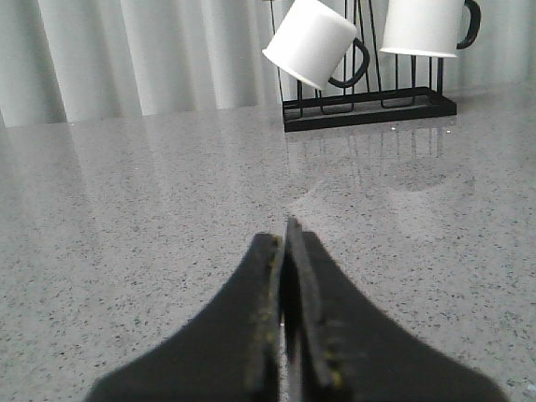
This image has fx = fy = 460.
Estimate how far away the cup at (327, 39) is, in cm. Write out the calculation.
Real span ≈ 8.7 cm
Endpoints: (300, 80), (342, 17)
Apparent span = √((342 - 300)² + (80 - 17)²) = 76 px
Depth = focal length · real span / apparent span = 460 · 8.7 / 76 = 52.7 cm
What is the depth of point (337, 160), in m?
0.489
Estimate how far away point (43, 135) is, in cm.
73.8
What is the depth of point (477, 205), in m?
0.361
